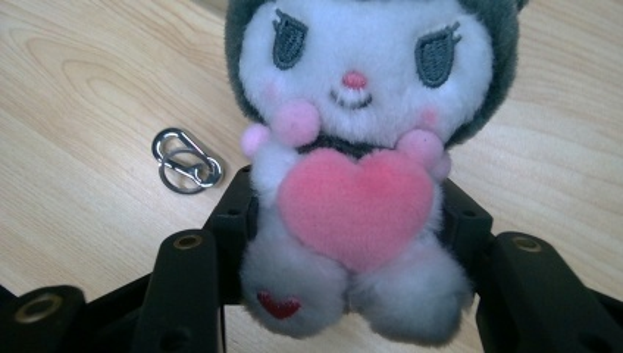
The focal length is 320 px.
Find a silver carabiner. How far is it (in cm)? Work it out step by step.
Pixel: (188, 171)
Edge pixels: (165, 182), (200, 145)
Size in pixels = √((200 − 165)² + (182 − 145)²) = 51 px
Physical size ≈ 3.2 cm
Distance from the camera = focal length × physical size ÷ size in pixels = 320 × 3.2 ÷ 51 = 20.1 cm
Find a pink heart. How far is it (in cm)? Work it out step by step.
Pixel: (356, 205)
Edge pixels: (296, 167), (417, 233)
Size in pixels = √((417 − 296)² + (233 − 167)²) = 138 px
Physical size ≈ 3.2 cm
Distance from the camera = focal length × physical size ÷ size in pixels = 320 × 3.2 ÷ 138 = 7.4 cm
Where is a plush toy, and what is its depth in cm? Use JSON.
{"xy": [371, 78], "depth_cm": 7.2}
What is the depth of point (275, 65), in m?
0.075
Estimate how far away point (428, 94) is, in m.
0.072
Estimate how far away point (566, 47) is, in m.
0.186
